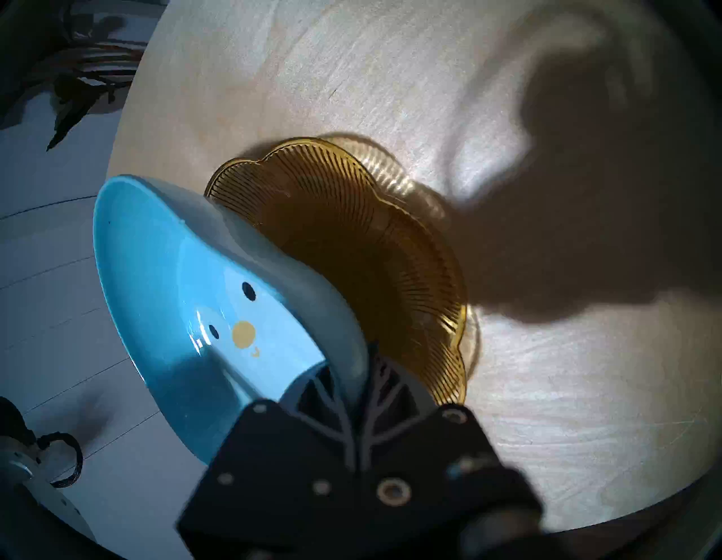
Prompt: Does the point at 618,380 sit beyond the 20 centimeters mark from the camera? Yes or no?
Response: No

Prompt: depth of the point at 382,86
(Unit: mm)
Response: It's roughly 137 millimeters from the lens.

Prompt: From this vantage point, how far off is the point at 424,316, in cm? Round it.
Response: It's 16 centimeters away.

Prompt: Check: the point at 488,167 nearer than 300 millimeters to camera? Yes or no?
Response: Yes

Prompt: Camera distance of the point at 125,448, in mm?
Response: About 1320 millimeters.

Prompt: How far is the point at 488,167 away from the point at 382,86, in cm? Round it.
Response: Close to 7 centimeters.

